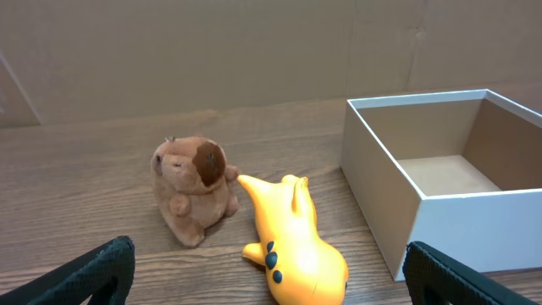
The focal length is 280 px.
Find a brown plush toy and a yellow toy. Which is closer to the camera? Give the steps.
Brown plush toy: at (195, 176), depth ≈ 25.9 cm
Yellow toy: at (306, 263), depth ≈ 20.0 cm
Comparison: 20.0 < 25.9
Answer: yellow toy
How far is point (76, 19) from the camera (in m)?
0.482
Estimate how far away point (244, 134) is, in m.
0.503
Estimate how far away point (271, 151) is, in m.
0.450
